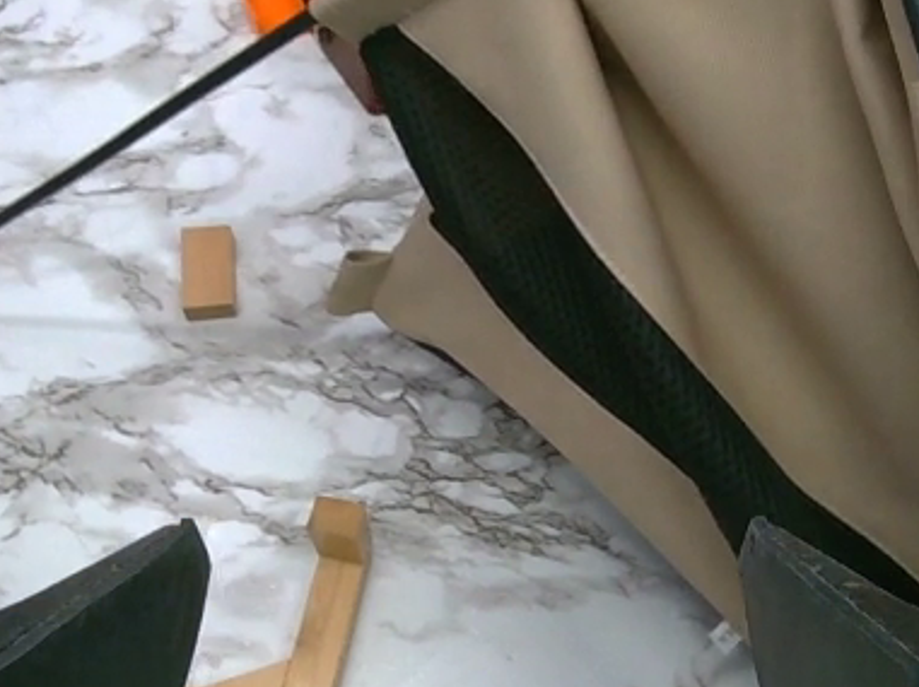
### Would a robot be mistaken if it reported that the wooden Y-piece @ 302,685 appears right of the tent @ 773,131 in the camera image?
yes

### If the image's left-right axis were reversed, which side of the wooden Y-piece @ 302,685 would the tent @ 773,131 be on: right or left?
left

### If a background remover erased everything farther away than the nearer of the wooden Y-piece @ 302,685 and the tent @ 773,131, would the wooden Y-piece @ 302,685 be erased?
yes

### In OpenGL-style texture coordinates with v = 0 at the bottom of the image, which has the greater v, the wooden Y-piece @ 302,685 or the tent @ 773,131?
the tent

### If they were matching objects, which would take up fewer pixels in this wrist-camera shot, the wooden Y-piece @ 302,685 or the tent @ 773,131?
the wooden Y-piece

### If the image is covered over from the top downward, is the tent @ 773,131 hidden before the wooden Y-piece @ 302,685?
yes

